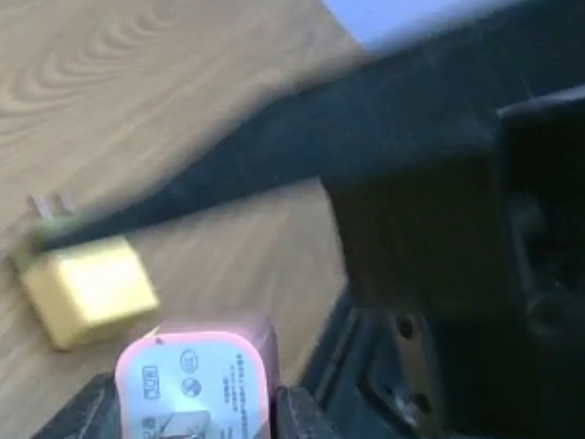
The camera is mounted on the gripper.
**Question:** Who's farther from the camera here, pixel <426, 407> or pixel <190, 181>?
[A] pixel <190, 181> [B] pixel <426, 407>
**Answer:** B

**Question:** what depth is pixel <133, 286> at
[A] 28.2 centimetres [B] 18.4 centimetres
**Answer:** A

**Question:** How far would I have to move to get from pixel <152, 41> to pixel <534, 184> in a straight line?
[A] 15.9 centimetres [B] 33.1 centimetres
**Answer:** B

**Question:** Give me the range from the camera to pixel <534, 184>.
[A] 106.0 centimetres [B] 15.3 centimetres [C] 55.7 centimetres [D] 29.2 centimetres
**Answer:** B

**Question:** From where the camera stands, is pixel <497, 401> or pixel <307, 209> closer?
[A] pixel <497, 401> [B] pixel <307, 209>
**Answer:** A

